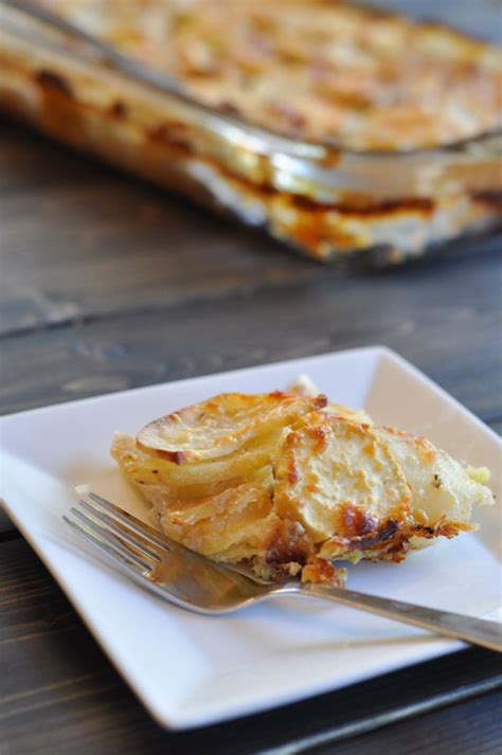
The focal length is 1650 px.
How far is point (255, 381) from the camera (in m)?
0.544
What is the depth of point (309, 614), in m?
0.436
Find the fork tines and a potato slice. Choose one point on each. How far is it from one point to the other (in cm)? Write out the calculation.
Fork tines: pixel (118, 533), depth: about 45.4 cm
Potato slice: pixel (221, 425), depth: about 48.3 cm
Gap in the image plane: about 4.0 cm
Depth gap = 48.3 - 45.4 = 2.9 cm
Straight-line distance = sqrt(gap in the image plane^2 + depth gap^2) = sqrt(4.0^2 + 2.9^2) = 4.9 cm
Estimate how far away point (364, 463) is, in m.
0.448
